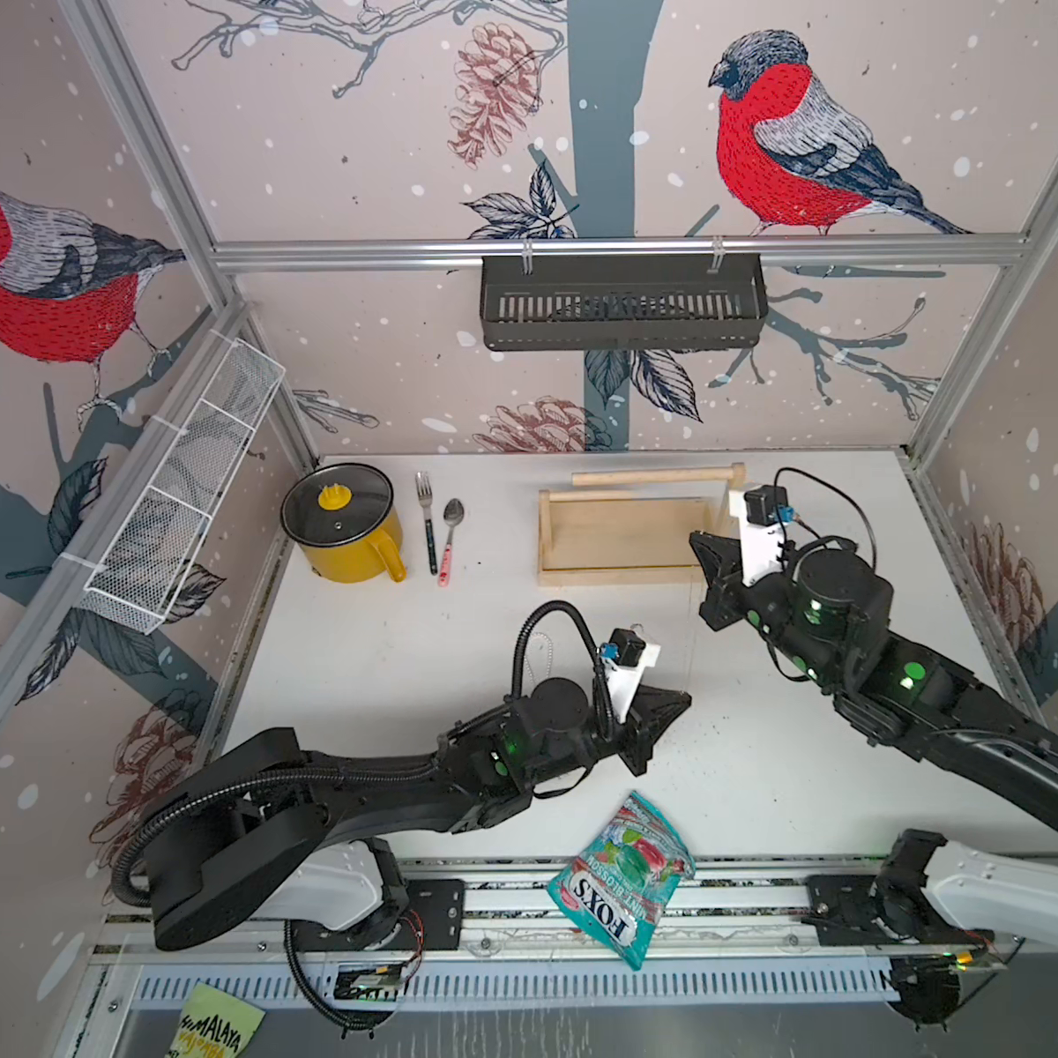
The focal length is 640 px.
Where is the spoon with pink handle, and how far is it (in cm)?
(454, 510), 113.0 cm
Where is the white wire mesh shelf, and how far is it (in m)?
(136, 584), 0.733 m
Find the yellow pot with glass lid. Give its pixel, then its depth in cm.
(347, 521), 97.6 cm
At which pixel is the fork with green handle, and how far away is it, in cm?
(422, 480), 117.8 cm
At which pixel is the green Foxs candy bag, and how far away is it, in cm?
(641, 843), 76.1 cm
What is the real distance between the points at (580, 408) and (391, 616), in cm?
50.6
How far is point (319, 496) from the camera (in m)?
0.99
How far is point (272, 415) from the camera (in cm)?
115.5
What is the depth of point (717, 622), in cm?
62.1
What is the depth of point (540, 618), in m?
0.59
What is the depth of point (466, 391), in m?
1.18
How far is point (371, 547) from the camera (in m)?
0.96
